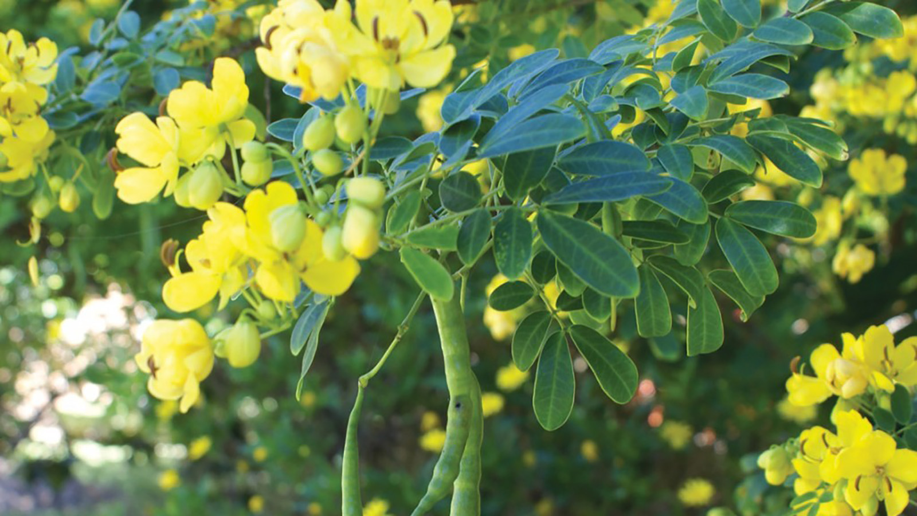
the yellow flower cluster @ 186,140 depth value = 44 centimetres
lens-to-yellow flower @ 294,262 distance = 39 centimetres
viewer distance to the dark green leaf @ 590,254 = 42 centimetres
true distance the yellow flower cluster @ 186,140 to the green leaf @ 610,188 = 14 centimetres
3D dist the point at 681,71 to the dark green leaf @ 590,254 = 12 centimetres
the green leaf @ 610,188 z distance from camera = 43 centimetres
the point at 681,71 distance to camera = 50 centimetres
